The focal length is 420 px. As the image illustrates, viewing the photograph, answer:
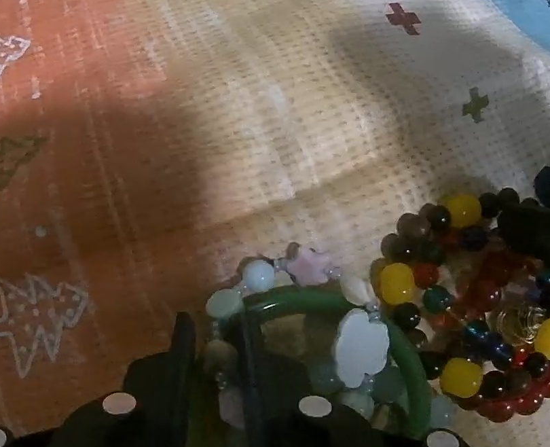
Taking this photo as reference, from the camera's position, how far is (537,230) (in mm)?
117

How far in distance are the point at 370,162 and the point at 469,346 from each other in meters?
0.074

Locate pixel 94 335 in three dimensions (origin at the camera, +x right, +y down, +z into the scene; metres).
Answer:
(-0.056, 0.036, 0.120)

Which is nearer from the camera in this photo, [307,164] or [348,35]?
[307,164]

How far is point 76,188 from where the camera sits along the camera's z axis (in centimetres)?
13.4

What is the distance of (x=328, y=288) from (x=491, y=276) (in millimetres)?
65

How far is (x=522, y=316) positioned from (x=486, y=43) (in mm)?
132

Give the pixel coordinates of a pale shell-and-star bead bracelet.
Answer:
(358, 344)

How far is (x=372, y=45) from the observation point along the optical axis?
0.170 meters

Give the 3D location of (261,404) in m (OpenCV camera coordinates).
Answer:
(-0.002, 0.037, 0.080)

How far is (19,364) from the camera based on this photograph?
0.365ft

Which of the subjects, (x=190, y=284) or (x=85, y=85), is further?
(x=85, y=85)

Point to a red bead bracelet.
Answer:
(514, 405)

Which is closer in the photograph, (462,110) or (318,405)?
(318,405)

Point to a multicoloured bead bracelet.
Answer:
(460, 375)

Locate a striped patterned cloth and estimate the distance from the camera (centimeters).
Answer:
(140, 62), 15.9 centimeters

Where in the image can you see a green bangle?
(409,368)

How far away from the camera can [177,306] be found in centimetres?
12.7

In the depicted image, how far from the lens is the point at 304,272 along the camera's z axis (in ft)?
0.442

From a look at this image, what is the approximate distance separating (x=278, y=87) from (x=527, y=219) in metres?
0.104

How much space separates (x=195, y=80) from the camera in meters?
0.157

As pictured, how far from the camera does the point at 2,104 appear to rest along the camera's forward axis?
0.477 ft
